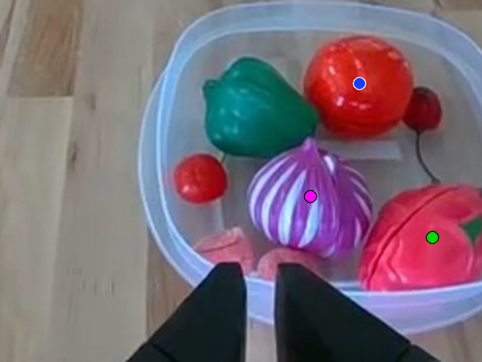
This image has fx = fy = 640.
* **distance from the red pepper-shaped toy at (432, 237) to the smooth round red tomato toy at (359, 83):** 3.4 inches.
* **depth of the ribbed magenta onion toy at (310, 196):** 11.1 inches.
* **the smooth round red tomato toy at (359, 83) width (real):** 2.1 inches.
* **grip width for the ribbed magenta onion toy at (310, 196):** 2.2 inches.
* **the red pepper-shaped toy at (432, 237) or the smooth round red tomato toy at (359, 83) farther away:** The smooth round red tomato toy.
